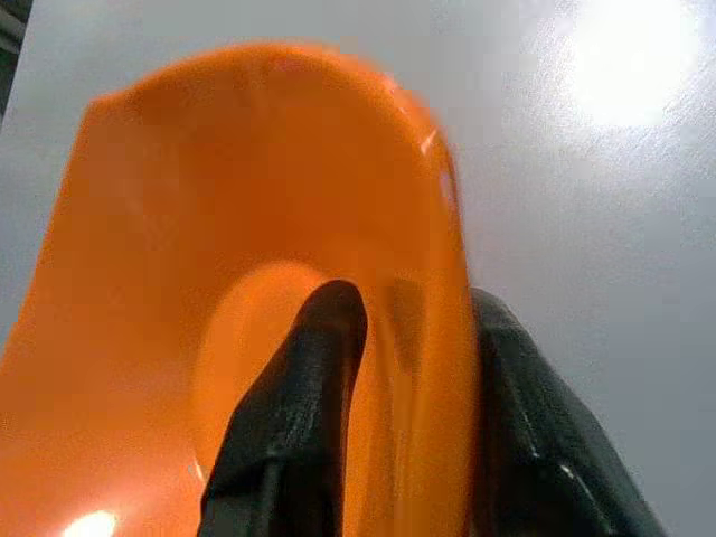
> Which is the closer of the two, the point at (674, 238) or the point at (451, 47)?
The point at (674, 238), by the look of it.
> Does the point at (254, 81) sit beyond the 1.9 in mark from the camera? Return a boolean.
true
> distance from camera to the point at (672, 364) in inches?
That's 3.3 in.
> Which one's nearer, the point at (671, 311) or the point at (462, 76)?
It's the point at (671, 311).
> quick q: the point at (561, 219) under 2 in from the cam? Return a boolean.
false
